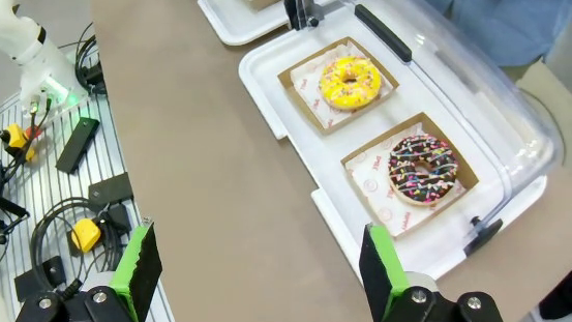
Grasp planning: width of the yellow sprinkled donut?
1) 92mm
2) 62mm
1
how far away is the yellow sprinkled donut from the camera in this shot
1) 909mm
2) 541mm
2
